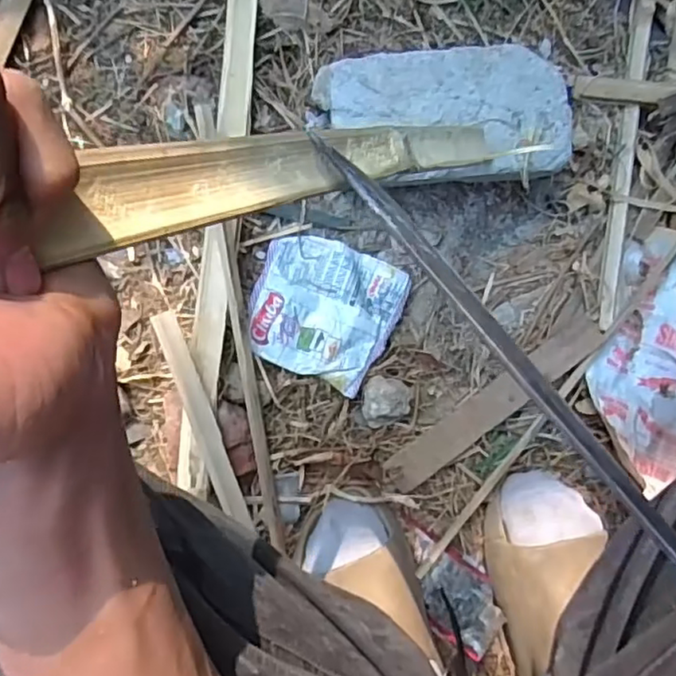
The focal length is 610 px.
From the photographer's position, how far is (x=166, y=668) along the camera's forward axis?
0.680 feet

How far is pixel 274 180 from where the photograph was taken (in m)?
0.25

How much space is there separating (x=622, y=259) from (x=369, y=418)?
0.923ft

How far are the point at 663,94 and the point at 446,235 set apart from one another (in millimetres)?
223

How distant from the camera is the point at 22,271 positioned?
0.14 metres

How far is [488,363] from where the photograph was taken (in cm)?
56.4

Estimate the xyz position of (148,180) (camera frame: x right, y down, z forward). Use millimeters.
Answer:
(-60, -50, 194)

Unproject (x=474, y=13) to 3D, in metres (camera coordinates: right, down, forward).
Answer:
(0.123, -0.292, 0.539)

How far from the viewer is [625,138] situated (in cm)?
55.3

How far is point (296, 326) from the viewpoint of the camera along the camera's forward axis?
54.6 cm

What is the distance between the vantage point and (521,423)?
1.814 ft

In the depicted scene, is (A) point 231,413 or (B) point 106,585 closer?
(B) point 106,585

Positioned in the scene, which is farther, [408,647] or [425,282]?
[425,282]

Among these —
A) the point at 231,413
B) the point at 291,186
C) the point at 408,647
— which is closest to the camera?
the point at 291,186

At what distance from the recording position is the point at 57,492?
162 mm

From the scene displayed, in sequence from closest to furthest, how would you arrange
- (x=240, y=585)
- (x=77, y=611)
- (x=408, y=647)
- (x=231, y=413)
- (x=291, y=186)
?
(x=77, y=611) < (x=291, y=186) < (x=240, y=585) < (x=408, y=647) < (x=231, y=413)

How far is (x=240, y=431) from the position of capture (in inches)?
20.75

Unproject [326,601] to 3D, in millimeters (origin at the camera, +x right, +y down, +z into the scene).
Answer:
(-8, 181, 427)

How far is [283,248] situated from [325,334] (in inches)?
3.37

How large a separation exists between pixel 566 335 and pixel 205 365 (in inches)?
12.56

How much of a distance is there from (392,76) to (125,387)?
0.35 metres

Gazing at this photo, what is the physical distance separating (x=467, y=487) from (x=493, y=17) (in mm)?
431
